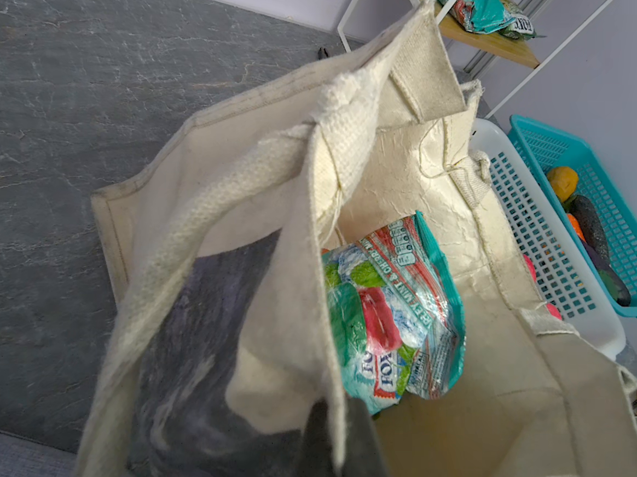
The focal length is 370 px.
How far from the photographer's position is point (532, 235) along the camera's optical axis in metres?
0.542

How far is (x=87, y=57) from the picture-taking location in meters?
0.430

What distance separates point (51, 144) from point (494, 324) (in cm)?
43.9

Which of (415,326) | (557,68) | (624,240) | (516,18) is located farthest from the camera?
(557,68)

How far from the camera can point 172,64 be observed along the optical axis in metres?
0.482

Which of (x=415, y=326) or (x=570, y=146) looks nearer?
(x=415, y=326)

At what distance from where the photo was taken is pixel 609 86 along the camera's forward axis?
0.705 metres

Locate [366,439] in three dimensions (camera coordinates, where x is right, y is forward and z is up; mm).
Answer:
(10, 80, -40)

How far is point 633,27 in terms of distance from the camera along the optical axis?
0.663 metres

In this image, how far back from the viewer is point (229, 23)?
0.576m

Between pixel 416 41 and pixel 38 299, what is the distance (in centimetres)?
33.1

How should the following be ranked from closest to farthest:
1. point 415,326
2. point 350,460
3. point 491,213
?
point 350,460 → point 415,326 → point 491,213

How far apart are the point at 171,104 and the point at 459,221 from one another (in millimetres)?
361

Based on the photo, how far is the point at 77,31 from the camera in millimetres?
441

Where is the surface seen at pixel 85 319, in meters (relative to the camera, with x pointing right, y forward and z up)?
(-0.191, 0.313, -0.061)

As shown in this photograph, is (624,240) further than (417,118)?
Yes

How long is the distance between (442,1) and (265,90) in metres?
0.548

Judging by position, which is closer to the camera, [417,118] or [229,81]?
[417,118]

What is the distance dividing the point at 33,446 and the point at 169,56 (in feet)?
1.398

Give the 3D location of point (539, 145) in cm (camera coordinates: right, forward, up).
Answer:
(43.7, 70.2, 17.4)

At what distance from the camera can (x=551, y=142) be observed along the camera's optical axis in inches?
27.97

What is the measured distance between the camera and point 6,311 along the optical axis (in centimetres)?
29.4

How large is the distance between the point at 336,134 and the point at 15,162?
37.2 cm
